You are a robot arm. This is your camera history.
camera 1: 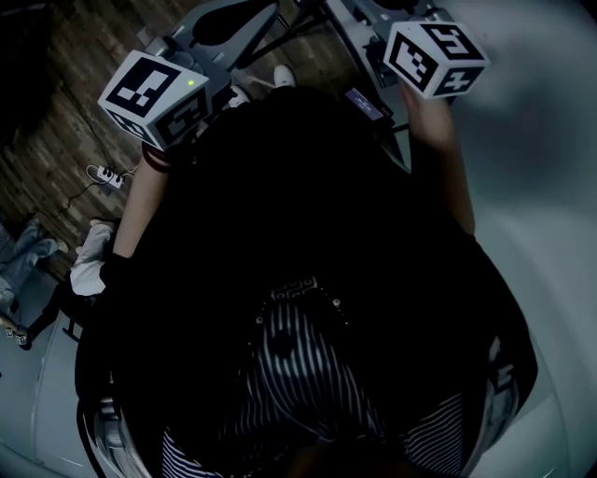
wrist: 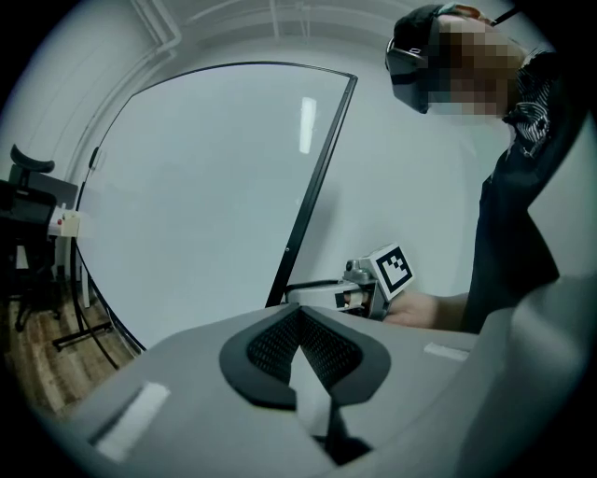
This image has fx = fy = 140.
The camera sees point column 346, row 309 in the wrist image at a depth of 179 millimetres.
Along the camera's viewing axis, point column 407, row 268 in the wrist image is 177 millimetres out.
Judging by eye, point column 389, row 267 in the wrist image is 177 millimetres from the camera.
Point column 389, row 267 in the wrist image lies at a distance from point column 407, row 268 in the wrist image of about 33 millimetres.
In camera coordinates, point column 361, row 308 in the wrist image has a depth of 178 millimetres.
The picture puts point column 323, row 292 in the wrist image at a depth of 186 millimetres.
